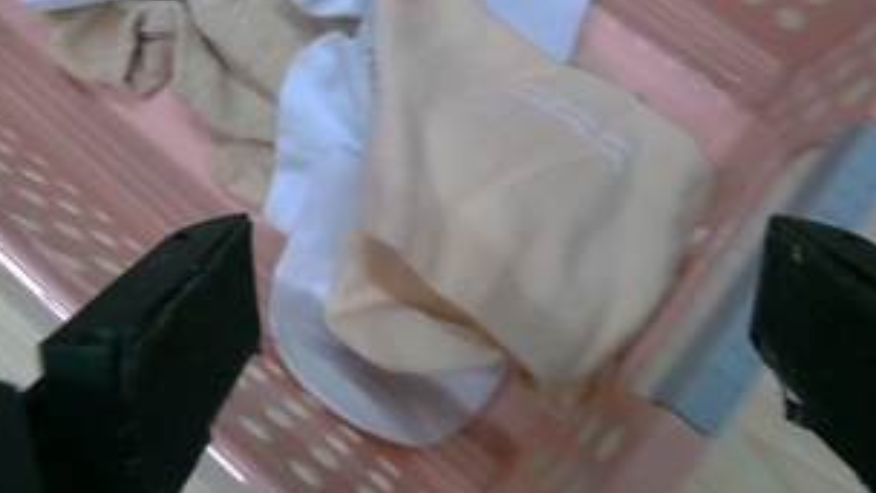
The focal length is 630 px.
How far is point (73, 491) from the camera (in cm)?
6.2
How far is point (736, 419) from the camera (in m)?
0.204
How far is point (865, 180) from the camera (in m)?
0.135
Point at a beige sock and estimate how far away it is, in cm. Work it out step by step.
Pixel: (534, 191)
Endpoints: (370, 143), (708, 185)
Apparent size = sqrt((708 - 370)^2 + (185 - 143)^2) = 341 px
Physical size ≈ 9.9 cm
Depth = focal length * physical size / apparent size = 630 * 9.9 / 341 = 18.3 cm
